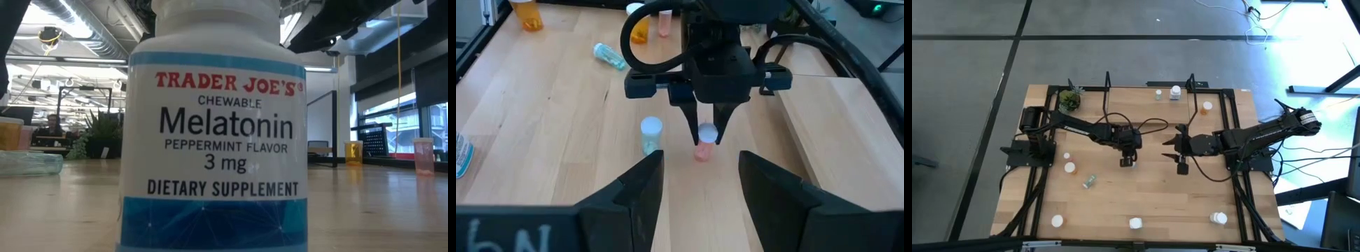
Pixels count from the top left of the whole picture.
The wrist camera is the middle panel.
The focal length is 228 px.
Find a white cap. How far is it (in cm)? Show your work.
Location: (651, 125)
Opposite edges: (640, 125), (661, 125)
Size in pixels = 661 − 640 = 21 px
Physical size ≈ 2.6 cm
Distance = focal length × physical size / size in pixels = 228 × 2.6 / 21 = 28.2 cm
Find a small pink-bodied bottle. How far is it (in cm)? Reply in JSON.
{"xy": [705, 142], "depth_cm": 28.8}
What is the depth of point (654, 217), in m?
0.087
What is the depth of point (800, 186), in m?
0.071
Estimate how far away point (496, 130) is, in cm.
31.6
